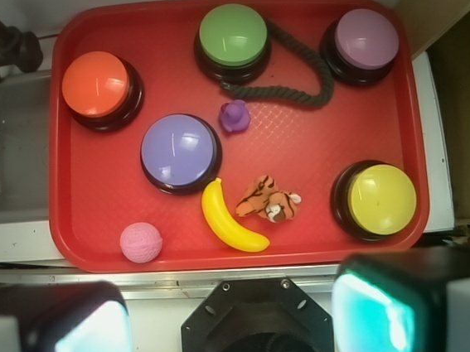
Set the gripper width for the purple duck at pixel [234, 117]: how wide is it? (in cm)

The purple duck at pixel [234, 117]: about 3.2cm.

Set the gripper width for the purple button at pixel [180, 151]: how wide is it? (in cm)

The purple button at pixel [180, 151]: about 8.2cm.

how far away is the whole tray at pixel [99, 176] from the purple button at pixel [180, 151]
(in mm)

Straight line: 99mm.

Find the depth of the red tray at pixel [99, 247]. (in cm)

It's about 28.9cm away.

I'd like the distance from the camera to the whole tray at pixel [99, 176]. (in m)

About 0.295m from the camera.

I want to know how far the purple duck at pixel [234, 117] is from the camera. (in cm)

Depth: 28.1cm.

